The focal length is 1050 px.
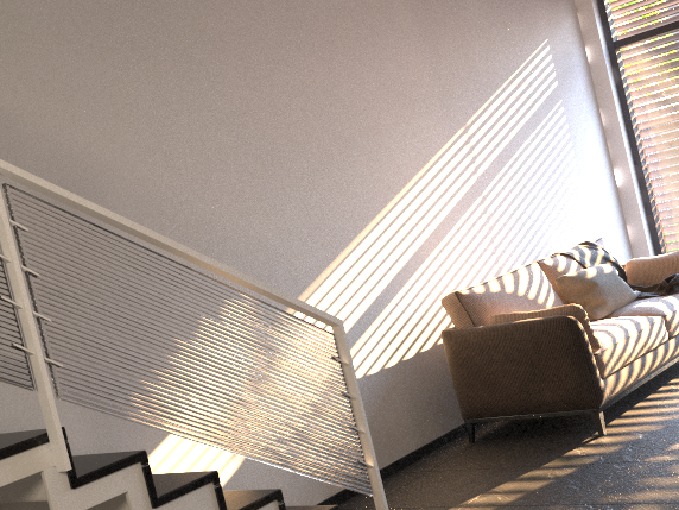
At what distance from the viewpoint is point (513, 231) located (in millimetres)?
7522

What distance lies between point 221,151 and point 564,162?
376cm

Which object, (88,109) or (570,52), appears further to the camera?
(570,52)

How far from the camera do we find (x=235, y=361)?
12.8 feet

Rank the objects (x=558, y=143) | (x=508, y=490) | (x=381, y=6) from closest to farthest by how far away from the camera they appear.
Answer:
(x=508, y=490) < (x=381, y=6) < (x=558, y=143)

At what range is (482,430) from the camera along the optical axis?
6.57 meters

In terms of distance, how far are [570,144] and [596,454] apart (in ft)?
11.9

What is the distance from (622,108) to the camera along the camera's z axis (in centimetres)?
895

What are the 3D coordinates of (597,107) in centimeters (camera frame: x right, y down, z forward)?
(217, -124, 895)

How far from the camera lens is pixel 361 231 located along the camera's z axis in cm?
618

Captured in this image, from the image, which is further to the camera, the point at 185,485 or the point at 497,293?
the point at 497,293

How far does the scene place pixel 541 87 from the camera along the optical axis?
823cm

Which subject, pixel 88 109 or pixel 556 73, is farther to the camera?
pixel 556 73

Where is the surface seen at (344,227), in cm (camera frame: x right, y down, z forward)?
(3, -16, 606)

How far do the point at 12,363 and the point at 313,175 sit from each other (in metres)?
2.99

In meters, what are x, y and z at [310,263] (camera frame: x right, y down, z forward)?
(-0.16, 0.05, 5.78)

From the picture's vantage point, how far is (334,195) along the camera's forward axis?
6.04 m

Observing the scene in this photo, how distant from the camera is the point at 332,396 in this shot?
169 inches

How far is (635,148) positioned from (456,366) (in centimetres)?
362

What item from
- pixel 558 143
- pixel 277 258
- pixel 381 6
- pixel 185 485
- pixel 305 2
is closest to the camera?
pixel 185 485

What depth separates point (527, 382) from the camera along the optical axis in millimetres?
5923

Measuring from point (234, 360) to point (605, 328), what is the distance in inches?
122

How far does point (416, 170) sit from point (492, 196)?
2.90ft
